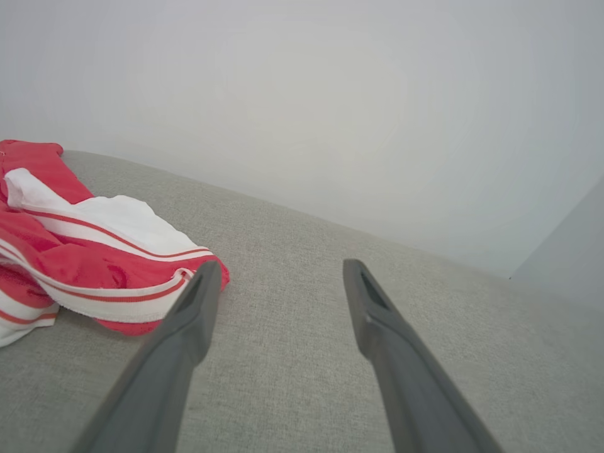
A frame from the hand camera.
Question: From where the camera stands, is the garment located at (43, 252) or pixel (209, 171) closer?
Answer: garment located at (43, 252)

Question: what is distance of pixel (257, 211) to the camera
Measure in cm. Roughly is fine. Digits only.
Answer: 42

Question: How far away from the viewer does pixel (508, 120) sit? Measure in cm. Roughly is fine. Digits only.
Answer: 59

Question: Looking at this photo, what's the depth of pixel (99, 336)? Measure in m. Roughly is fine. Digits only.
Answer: 0.21

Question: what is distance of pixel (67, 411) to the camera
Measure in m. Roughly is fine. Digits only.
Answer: 0.17

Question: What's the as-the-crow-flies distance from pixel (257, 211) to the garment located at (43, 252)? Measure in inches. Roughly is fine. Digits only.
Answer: 10

